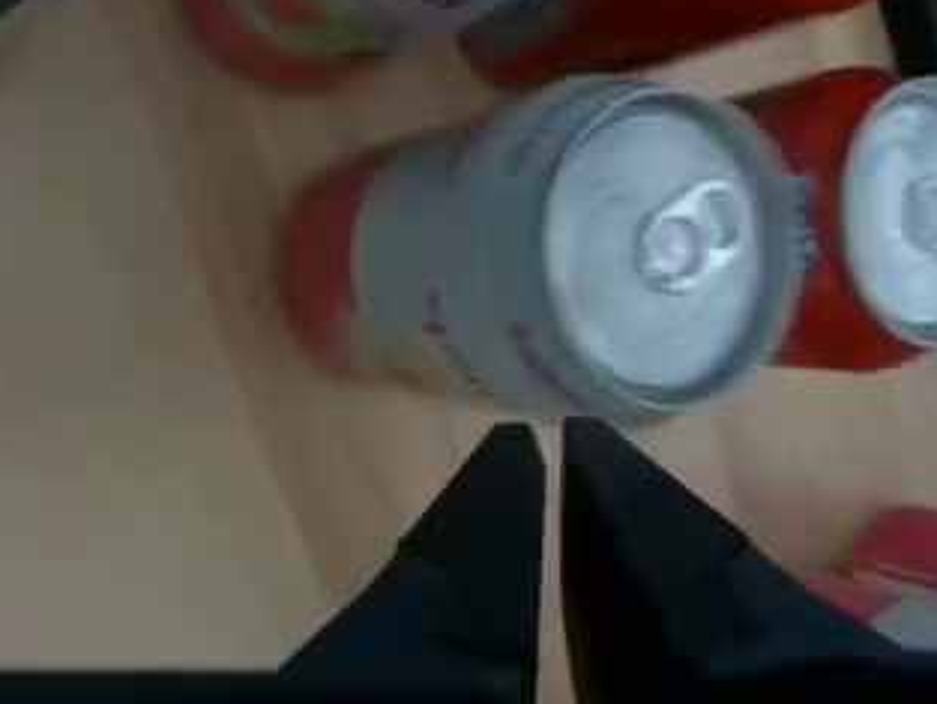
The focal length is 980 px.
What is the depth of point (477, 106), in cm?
29.1
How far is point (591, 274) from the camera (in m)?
0.162
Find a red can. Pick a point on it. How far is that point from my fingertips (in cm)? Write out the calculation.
Where the fingertips would meet: at (523, 452), depth ≈ 10.9 cm
Red can: at (896, 148), depth ≈ 19.3 cm
Forward = object depth - fingertip depth = 19.3 - 10.9 = 8.4 cm
Right of the fingertips ≈ 8.3 cm
Down from the fingertips ≈ -4.6 cm
Total distance = √(forward² + right² + down²) = √(8.4² + 8.3² + (-4.6)²) = 12.7 cm
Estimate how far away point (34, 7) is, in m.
0.236
